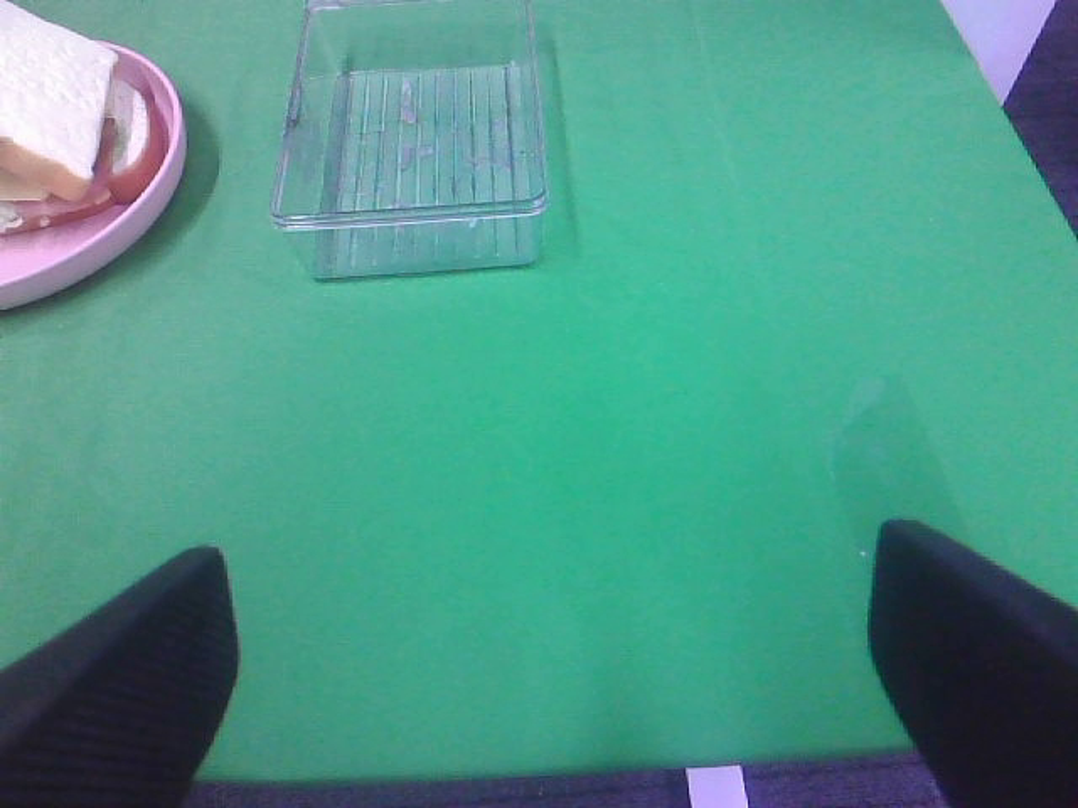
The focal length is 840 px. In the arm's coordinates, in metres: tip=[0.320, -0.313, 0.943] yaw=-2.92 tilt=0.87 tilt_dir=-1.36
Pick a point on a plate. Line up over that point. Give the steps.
Plate: at (51, 260)
Going straight down, the gripper lands at: (514, 748)
Gap right in the image ≈ -0.225 m
Gap up in the image ≈ 0.216 m
Image right, in the arm's axes = (cos(yaw), sin(yaw)) = (cos(-2.92), sin(-2.92)) = (-0.976, -0.220)
Image up, in the arm's axes = (-sin(yaw), cos(yaw)) = (0.220, -0.976)
Move = gap right × image right + gap up × image up = -0.225 × (-0.976, -0.220) + 0.216 × (0.220, -0.976) = (0.267, -0.161) m
Target = tip + move = (0.320, -0.313) + (0.267, -0.161) = (0.587, -0.474) m
Length of the move = √(0.267² + (-0.161)²) = 0.312 m
Lined up to begin with (within 0.02 m)? 0.312 ≥ 0.02, so no
